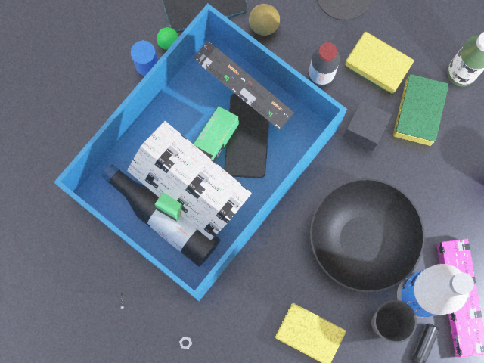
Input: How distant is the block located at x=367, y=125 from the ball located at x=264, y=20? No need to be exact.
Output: 0.3 meters.
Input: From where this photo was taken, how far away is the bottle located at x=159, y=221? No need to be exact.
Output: 1.4 meters.
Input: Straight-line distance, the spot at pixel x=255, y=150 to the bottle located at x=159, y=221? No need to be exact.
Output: 0.2 meters.
